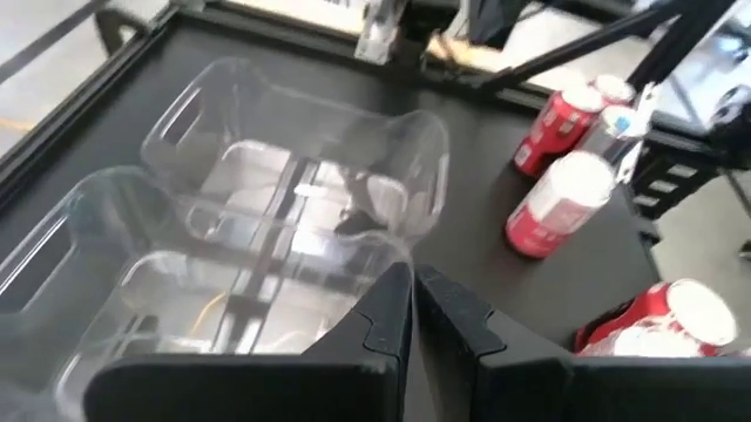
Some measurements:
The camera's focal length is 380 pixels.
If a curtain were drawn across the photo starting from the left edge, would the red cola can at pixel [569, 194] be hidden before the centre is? no
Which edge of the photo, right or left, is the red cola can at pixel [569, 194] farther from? left
